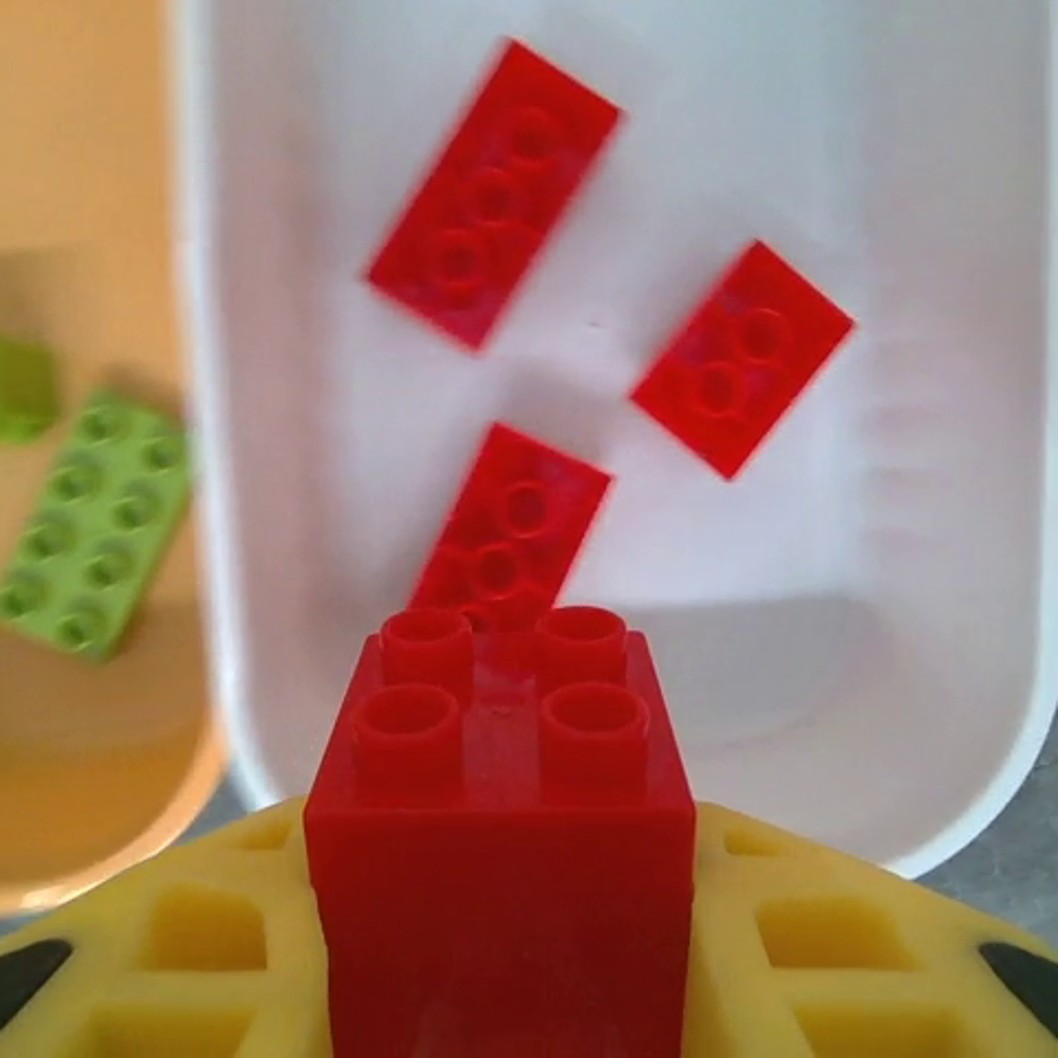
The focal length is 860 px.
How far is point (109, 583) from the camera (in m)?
0.21
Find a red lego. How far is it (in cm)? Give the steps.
Location: (499, 810)
Edges: (307, 833), (693, 833)
Apparent span = 693 - 307 = 386 px
True span ≈ 2.9 cm
Distance from the camera = focal length · true span / apparent span = 860 · 2.9 / 386 = 6.5 cm
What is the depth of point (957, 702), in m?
0.19
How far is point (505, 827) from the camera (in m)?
0.06
